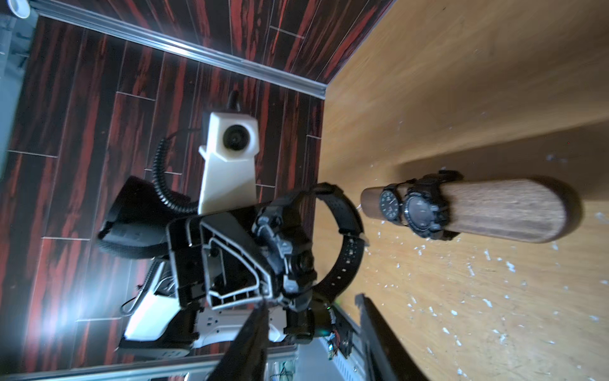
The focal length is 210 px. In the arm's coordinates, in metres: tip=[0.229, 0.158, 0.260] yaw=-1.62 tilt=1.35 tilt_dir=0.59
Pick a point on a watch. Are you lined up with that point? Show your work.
Watch: pixel (426, 215)
Going straight down, the gripper lands at: (599, 306)
Gap right in the image: about -0.062 m
Gap up in the image: about 0.080 m
Image right, in the arm's axes = (cos(yaw), sin(yaw)) = (cos(-1.62), sin(-1.62)) = (-0.049, -0.999)
Image up, in the arm's axes = (-sin(yaw), cos(yaw)) = (0.999, -0.049)
Move = gap right * image right + gap up * image up = -0.062 * (-0.049, -0.999) + 0.080 * (0.999, -0.049) = (0.083, 0.058) m
New position = tip + move = (0.229, 0.158) + (0.083, 0.058) = (0.312, 0.216) m
Length of the move = sqrt(0.083^2 + 0.058^2) = 0.101 m
Lined up (within 0.02 m)? 0.101 >= 0.02, so no
